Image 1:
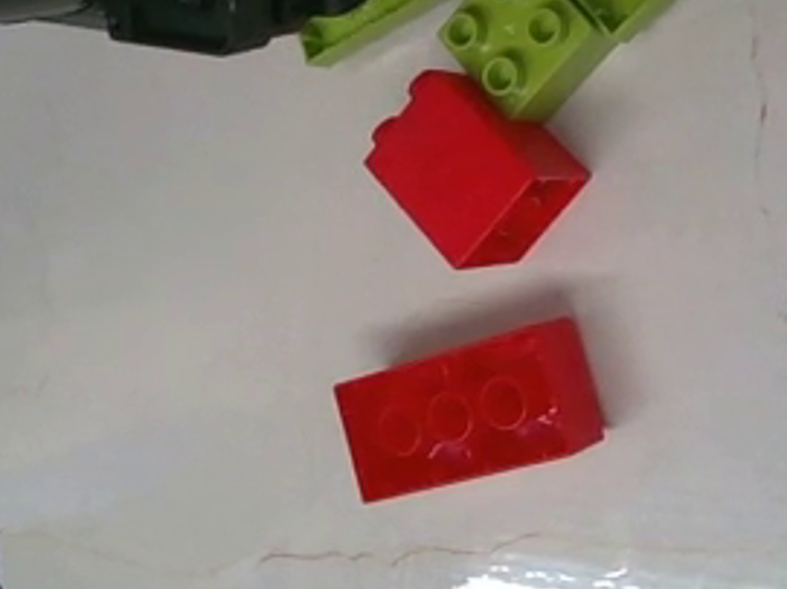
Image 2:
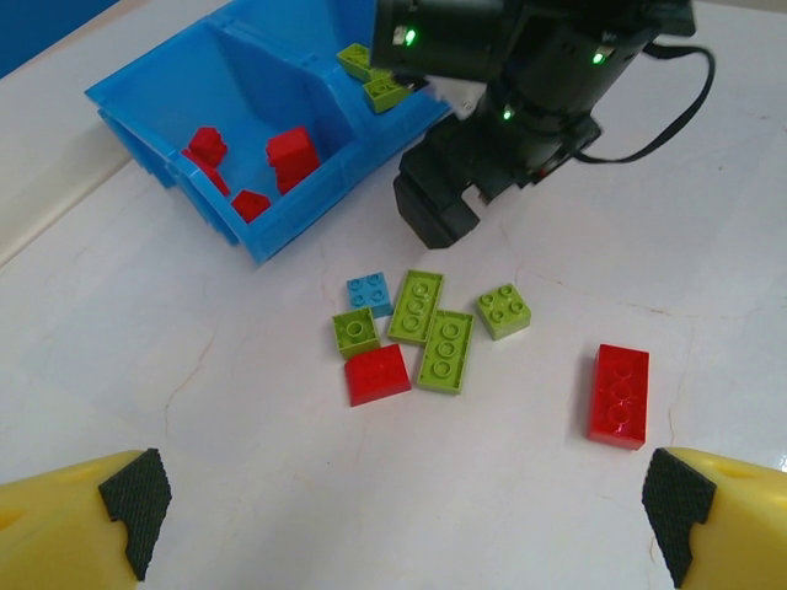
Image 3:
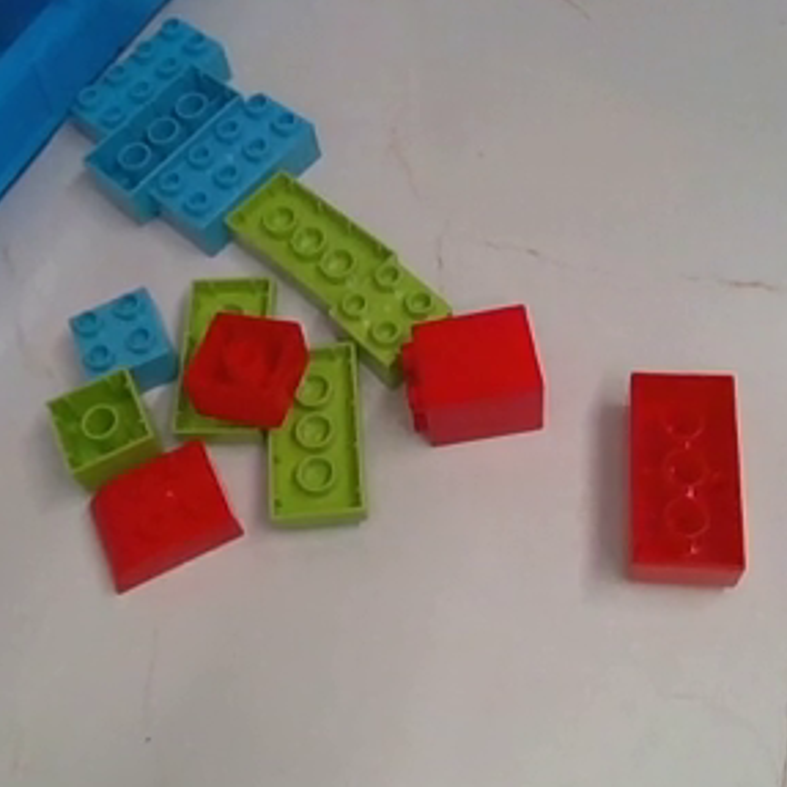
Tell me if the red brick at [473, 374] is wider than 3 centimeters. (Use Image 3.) yes
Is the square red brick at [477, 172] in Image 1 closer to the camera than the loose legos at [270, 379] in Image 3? yes
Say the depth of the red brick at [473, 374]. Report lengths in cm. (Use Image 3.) 34.7
